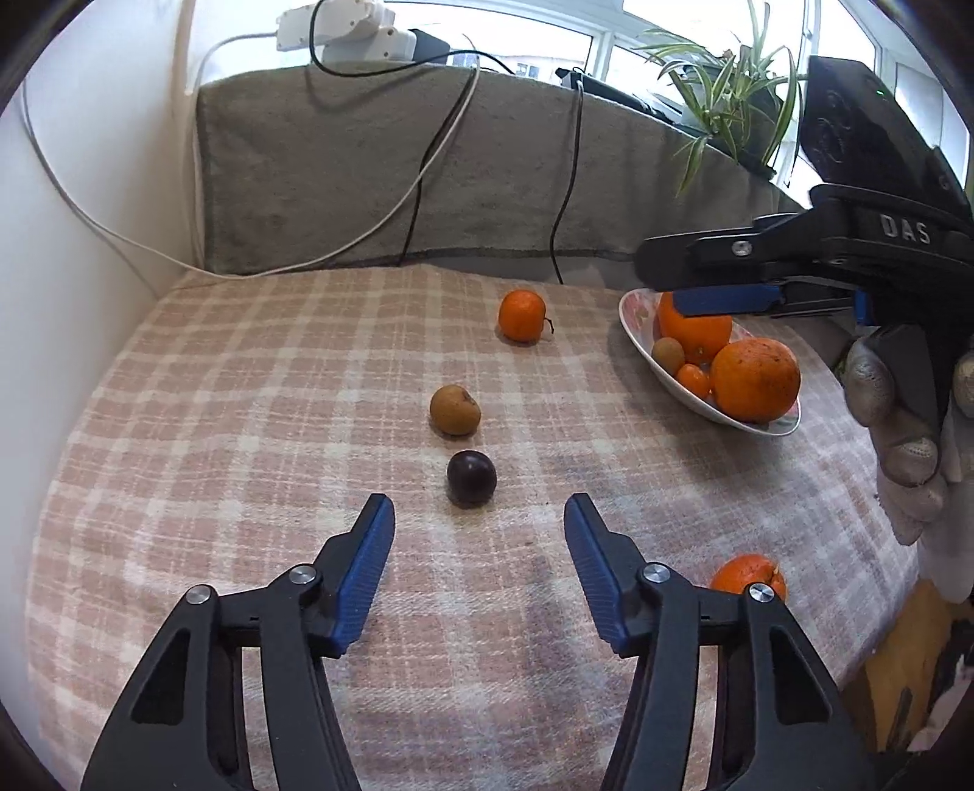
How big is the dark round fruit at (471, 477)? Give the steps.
Real size ≈ 2.5 cm
Opposite edges: (468, 450), (475, 505)
Apparent size = √((475 − 468)² + (505 − 450)²) = 55 px
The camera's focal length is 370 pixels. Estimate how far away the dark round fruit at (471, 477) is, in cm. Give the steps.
Distance from the camera = focal length × real size / apparent size = 370 × 2.5 / 55 = 16.8 cm
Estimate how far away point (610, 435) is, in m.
0.215
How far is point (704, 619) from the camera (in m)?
0.061
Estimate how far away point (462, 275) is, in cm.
33.2
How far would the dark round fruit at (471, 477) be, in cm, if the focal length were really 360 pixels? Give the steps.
Distance from the camera = focal length × real size / apparent size = 360 × 2.5 / 55 = 16.4 cm
